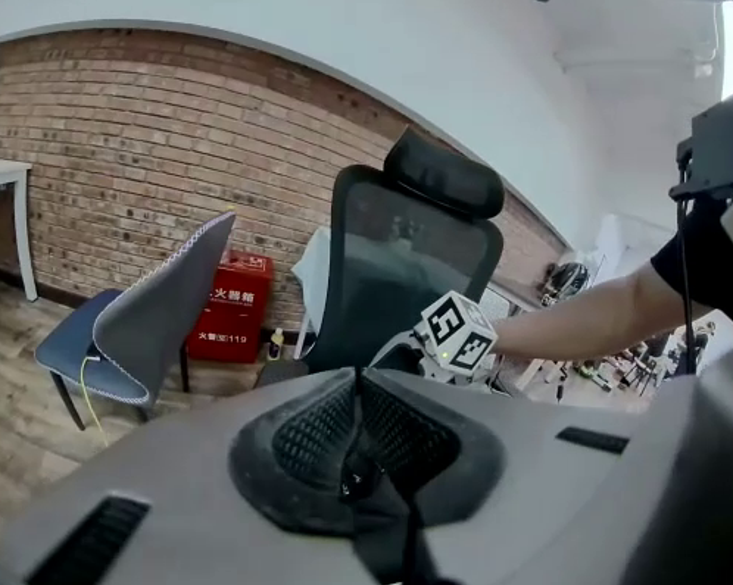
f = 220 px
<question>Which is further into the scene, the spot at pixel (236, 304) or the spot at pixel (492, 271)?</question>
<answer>The spot at pixel (236, 304).</answer>
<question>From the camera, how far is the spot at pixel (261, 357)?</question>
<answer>110.5 centimeters.</answer>
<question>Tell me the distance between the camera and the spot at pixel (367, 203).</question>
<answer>47.3 centimeters.</answer>
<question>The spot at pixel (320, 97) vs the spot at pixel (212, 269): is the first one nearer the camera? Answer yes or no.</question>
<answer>No.</answer>
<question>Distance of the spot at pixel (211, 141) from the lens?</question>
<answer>66.0 centimeters.</answer>
